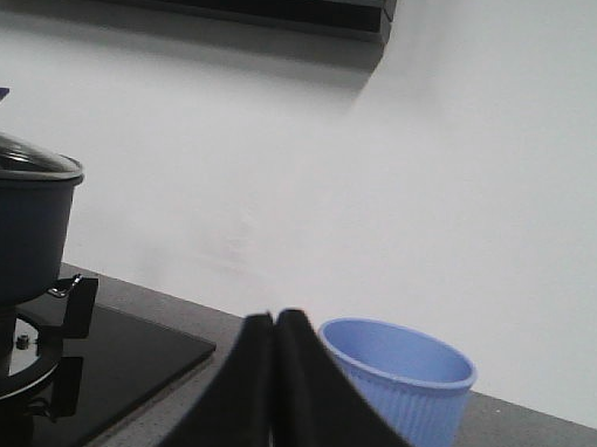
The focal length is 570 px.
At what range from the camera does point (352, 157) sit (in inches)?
22.96

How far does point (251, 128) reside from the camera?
0.606 metres

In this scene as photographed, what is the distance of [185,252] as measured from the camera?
63.4 cm

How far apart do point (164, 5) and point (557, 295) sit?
46.4 cm

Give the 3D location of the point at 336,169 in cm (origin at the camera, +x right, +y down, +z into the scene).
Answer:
(3.9, -5.6, 58.8)

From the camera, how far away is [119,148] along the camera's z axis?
640mm

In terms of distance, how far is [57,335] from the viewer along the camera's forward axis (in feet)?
1.443

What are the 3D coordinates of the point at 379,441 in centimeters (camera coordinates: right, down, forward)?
(0.9, 2.5, 6.7)

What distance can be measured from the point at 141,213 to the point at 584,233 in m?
0.451

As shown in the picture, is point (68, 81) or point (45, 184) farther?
point (68, 81)

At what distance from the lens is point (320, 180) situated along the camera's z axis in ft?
1.946

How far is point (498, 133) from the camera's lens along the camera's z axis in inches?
21.43

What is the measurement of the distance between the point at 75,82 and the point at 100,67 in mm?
35

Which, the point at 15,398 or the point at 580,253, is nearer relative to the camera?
the point at 15,398

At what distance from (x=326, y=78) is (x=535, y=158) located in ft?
0.706

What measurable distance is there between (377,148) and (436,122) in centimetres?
6.1

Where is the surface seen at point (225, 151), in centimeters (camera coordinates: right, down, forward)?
(-7.9, -7.8, 61.4)

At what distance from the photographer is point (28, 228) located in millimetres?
356

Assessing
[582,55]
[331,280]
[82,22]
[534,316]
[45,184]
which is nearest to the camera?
[45,184]

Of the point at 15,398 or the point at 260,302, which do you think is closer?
the point at 15,398

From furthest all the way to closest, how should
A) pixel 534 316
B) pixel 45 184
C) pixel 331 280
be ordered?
1. pixel 331 280
2. pixel 534 316
3. pixel 45 184

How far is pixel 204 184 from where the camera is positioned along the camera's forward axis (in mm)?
622

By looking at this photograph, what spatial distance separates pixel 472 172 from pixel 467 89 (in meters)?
0.079
